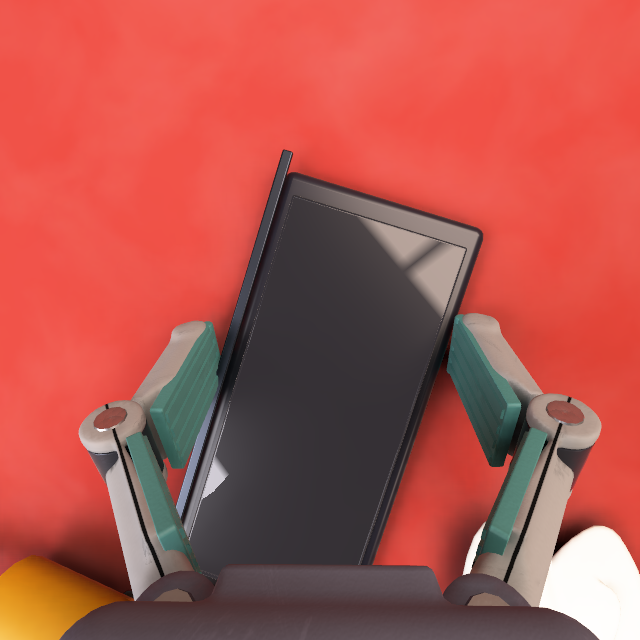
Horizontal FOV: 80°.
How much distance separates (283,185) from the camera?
0.135 m

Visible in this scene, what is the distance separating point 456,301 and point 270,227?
0.071 metres

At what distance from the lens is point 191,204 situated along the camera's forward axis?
0.146m

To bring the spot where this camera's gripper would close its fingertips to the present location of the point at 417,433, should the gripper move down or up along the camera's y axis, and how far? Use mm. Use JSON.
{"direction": "down", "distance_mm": 32}

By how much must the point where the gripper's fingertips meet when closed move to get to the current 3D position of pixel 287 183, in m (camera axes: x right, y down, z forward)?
(-0.016, -0.060, 0.000)

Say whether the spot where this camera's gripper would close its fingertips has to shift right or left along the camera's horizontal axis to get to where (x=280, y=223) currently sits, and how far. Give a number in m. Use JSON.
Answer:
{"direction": "left", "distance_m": 0.019}

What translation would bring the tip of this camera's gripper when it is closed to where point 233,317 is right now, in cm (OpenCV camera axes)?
(-3.6, -1.3, 0.2)

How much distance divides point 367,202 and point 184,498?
0.127 m

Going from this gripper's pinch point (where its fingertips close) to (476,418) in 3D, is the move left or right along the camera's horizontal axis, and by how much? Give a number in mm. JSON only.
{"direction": "right", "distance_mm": 43}

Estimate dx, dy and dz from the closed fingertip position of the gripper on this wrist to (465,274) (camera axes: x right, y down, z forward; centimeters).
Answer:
(4.7, -2.8, -0.1)

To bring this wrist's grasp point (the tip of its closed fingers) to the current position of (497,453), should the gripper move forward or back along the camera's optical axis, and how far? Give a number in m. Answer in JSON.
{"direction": "back", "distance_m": 0.033}

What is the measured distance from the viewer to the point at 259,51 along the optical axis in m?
0.142

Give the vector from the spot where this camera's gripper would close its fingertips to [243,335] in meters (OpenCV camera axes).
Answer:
(-0.032, -0.006, 0.004)

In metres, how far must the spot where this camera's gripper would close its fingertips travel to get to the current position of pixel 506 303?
0.067

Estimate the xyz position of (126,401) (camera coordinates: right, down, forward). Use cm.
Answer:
(-5.1, 2.2, 10.1)

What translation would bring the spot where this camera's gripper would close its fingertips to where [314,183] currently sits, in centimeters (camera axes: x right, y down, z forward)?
(-0.7, -6.0, 0.0)

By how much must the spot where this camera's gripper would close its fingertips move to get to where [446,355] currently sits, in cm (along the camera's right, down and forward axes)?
(4.3, 0.2, 0.8)

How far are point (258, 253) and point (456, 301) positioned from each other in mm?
72

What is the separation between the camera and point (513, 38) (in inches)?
5.40

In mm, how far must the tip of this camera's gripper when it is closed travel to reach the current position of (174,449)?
59
